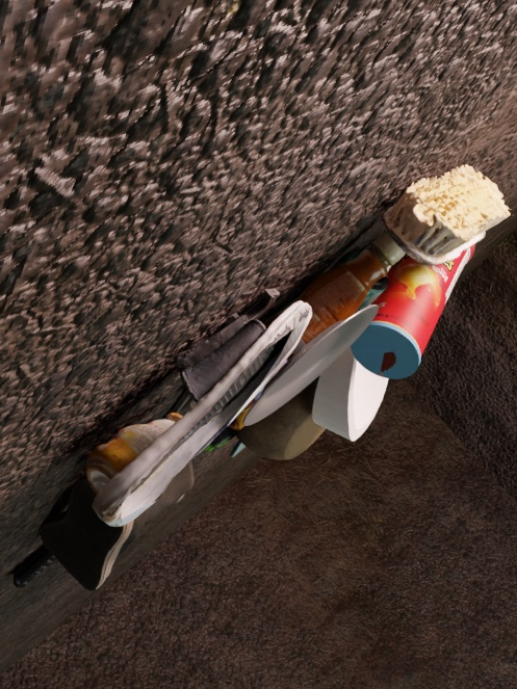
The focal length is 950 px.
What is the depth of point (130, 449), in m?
0.88
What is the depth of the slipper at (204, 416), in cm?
83.7
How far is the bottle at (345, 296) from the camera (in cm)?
99.1
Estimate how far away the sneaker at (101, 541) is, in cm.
103.5
